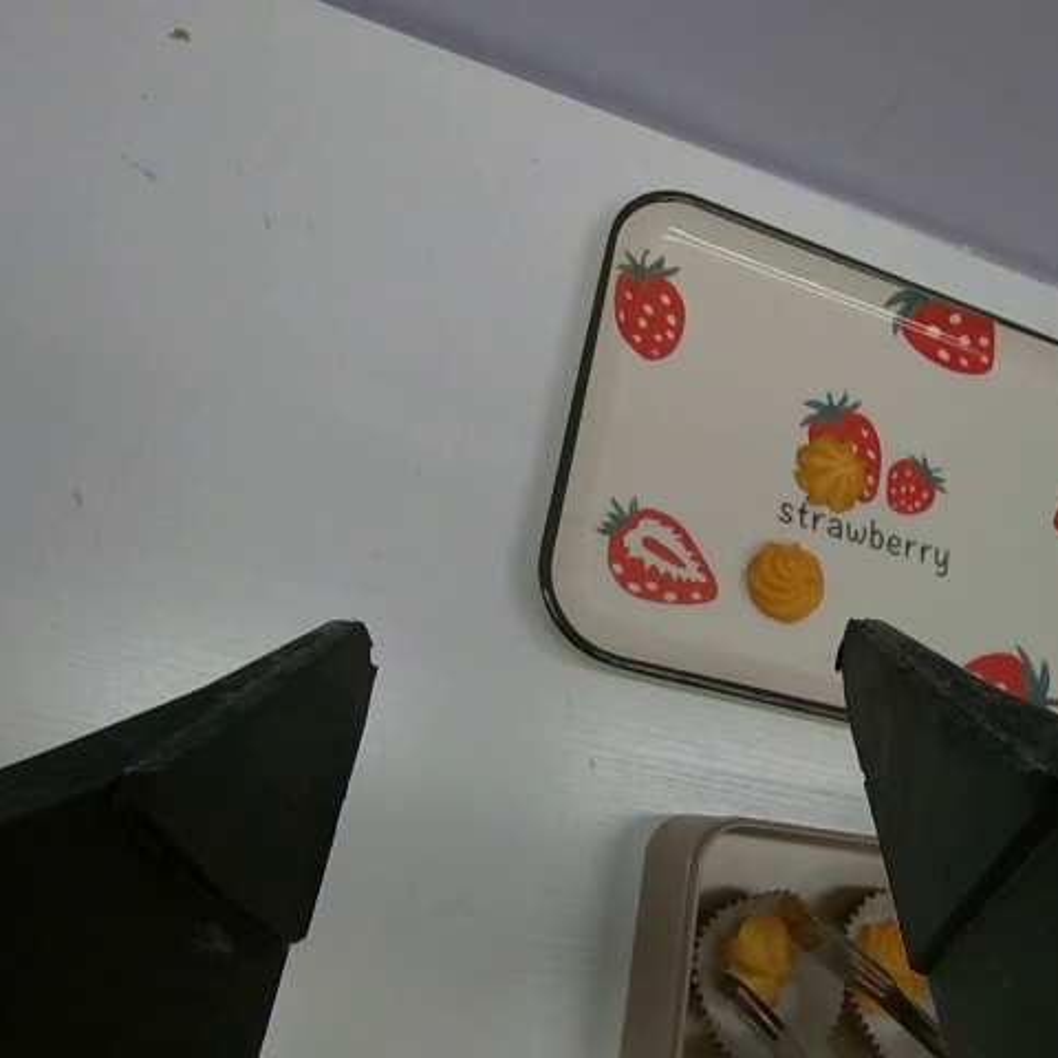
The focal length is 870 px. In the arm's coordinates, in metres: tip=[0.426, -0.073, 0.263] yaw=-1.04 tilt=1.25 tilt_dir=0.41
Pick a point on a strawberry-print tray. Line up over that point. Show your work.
Strawberry-print tray: pixel (812, 441)
Where the gripper would land: (438, 760)
Offset right in the picture ≈ 0.189 m
Offset up in the picture ≈ 0.172 m
Picture right, in the arm's axes = (cos(yaw), sin(yaw)) = (cos(-1.04), sin(-1.04)) = (0.506, -0.862)
Picture up, in the arm's axes = (-sin(yaw), cos(yaw)) = (0.862, 0.506)
Move = offset right × picture right + offset up × picture up = 0.189 × (0.506, -0.862) + 0.172 × (0.862, 0.506) = (0.244, -0.076) m
New position = tip + move = (0.426, -0.073) + (0.244, -0.076) = (0.670, -0.149) m
Distance to move = √(0.244² + (-0.076)²) = 0.256 m
Lined up before the move (within 0.02 m)? 0.256 ≥ 0.02, so no
